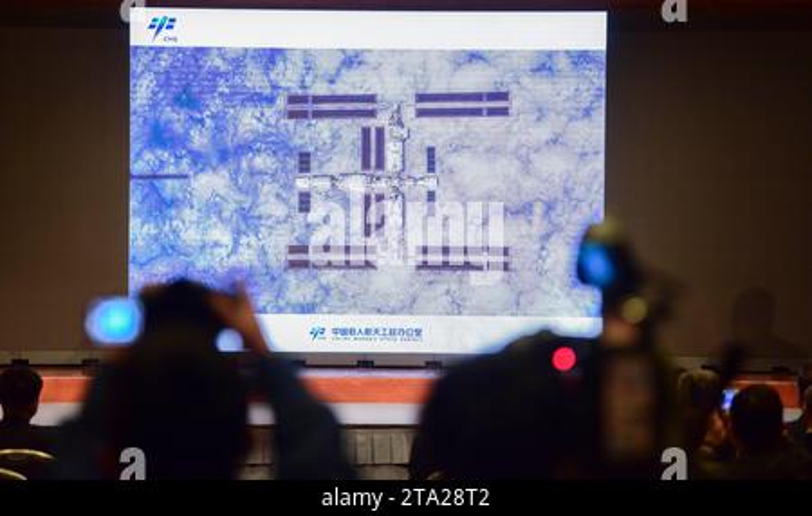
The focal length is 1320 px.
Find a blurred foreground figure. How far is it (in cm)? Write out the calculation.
Pixel: (197, 397)
Edge pixels: (89, 394), (331, 415)
Span in the image = √((331 - 89)² + (415 - 394)²) = 243 px
Real span ≈ 23.5 cm
Depth = focal length · real span / span in the image = 1320 · 23.5 / 243 = 127.7 cm
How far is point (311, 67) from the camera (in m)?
1.643
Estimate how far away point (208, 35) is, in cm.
160.7
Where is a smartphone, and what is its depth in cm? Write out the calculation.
Pixel: (132, 323)
Edge pixels: (85, 316), (242, 343)
Span in the image = √((242 - 85)² + (343 - 316)²) = 159 px
Real span ≈ 17.4 cm
Depth = focal length · real span / span in the image = 1320 · 17.4 / 159 = 144.5 cm
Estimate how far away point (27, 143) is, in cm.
199.6
